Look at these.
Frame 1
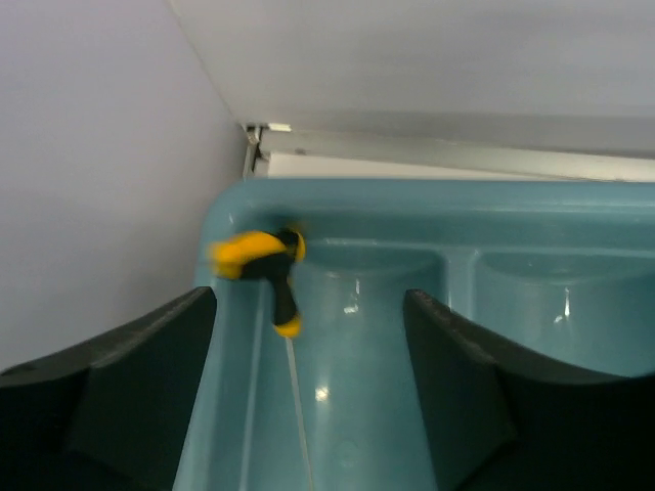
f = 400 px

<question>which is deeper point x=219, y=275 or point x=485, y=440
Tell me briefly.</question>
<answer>Point x=219, y=275 is farther.</answer>
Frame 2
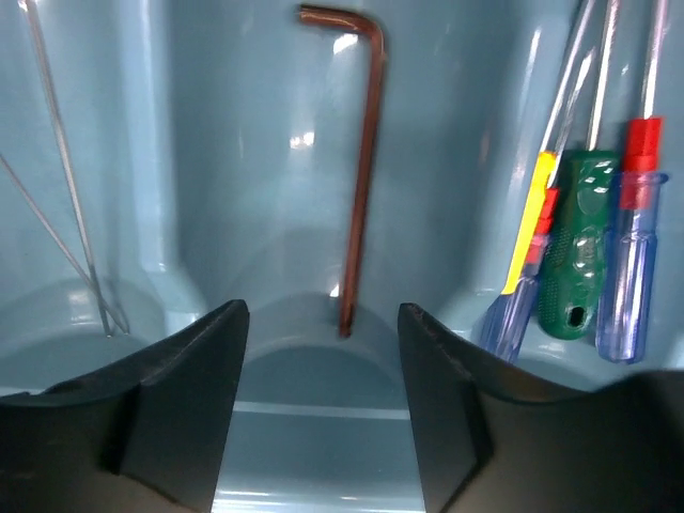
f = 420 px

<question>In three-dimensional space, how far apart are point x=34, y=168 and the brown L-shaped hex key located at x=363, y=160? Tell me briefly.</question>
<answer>approx 14.8 centimeters</answer>
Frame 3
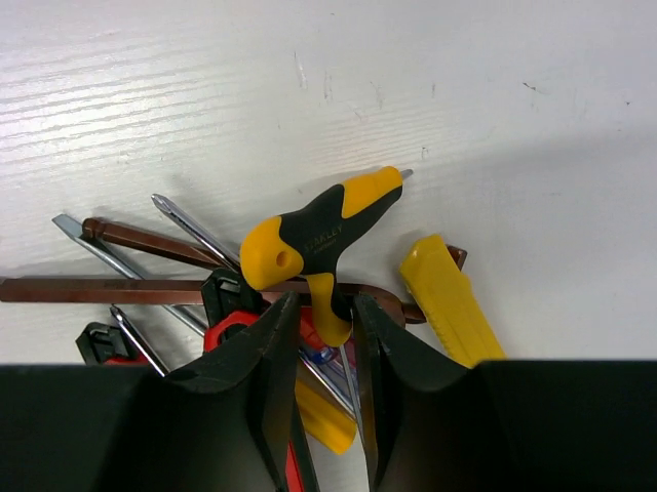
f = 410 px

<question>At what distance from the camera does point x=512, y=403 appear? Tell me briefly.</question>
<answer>Around 3.2 centimeters.</answer>
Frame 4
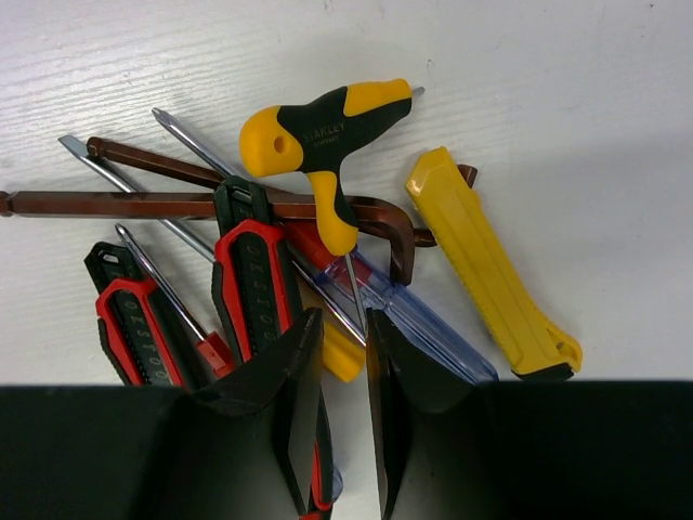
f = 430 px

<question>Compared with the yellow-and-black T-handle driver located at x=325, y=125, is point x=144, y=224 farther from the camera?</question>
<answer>Yes</answer>
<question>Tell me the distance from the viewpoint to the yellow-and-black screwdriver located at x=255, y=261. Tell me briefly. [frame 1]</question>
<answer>Close to 19.1 centimeters.</answer>
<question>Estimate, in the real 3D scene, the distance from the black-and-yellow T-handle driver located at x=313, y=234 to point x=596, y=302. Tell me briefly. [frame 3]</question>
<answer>It's about 15.8 centimeters.</answer>
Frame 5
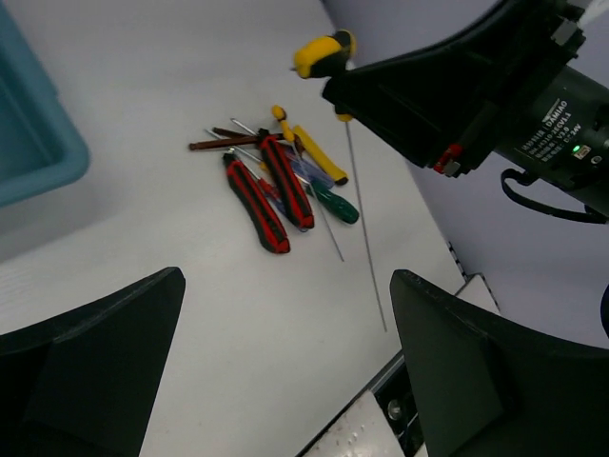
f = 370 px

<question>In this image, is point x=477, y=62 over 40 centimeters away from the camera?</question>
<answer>No</answer>
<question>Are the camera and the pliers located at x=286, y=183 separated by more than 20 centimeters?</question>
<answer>Yes</answer>
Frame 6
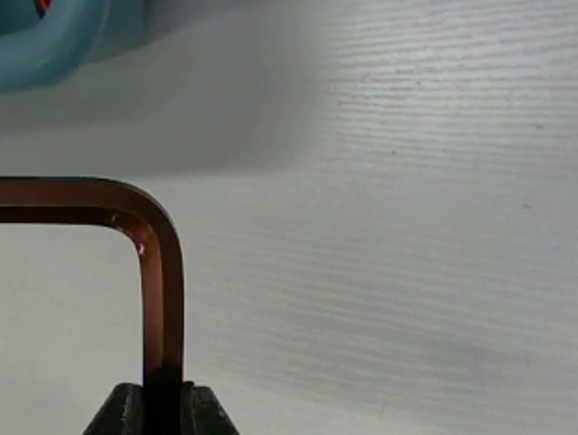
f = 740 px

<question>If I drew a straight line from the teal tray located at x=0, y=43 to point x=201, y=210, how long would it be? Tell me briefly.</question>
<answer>My estimate is 10.8 centimeters.</answer>
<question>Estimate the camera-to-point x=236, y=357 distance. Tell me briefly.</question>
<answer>I'd say 30.2 centimeters.</answer>
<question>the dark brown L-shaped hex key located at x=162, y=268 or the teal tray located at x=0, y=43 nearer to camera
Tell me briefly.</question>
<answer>The dark brown L-shaped hex key is in front.</answer>
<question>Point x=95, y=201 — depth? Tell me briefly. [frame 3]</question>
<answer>Close to 16.6 centimeters.</answer>
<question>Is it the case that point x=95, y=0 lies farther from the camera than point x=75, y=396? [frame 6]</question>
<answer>No</answer>
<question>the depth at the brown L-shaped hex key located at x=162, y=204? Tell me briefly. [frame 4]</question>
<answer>Estimated at 17.1 centimeters.</answer>
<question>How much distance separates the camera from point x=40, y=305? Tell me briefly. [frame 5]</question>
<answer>Looks like 35.9 centimeters.</answer>
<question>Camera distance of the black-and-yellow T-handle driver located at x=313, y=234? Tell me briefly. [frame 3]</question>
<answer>It's about 13.1 centimeters away.</answer>
